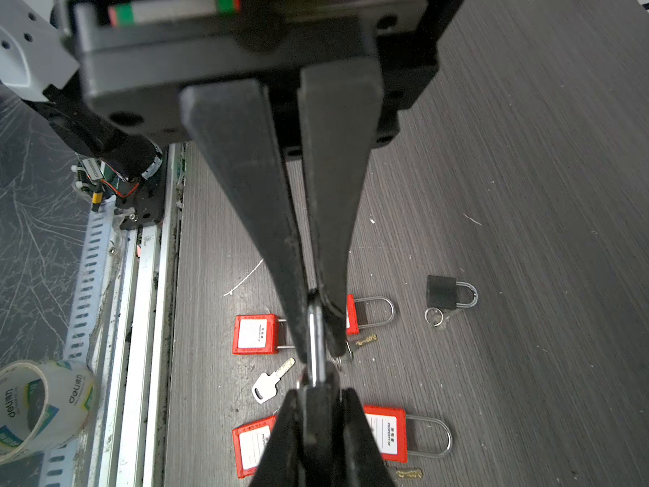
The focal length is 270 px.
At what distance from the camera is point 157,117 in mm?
72

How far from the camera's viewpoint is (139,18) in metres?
0.062

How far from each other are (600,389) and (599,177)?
8.78 inches

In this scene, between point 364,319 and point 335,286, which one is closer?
point 335,286

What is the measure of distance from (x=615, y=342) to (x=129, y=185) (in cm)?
59.8

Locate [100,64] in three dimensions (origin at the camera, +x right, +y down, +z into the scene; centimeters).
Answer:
(-5.1, -3.8, 6.1)

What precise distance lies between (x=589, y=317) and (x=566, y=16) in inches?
16.98

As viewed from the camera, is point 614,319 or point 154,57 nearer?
point 154,57

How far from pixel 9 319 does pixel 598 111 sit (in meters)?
0.814

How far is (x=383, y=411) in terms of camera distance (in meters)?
0.253

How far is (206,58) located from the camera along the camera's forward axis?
0.205 ft

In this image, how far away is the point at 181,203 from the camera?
1.332ft

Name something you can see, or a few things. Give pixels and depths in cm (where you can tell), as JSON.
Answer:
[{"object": "small key ring", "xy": [434, 315]}, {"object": "flat silver key", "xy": [271, 384], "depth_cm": 29.1}]

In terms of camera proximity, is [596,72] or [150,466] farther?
[596,72]

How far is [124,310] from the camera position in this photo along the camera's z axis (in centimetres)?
34.2

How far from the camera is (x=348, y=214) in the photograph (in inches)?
2.93

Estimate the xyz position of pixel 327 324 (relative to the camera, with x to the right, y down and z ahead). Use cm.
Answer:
(0.1, 2.4, 8.4)

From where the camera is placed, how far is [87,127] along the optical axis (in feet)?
0.978
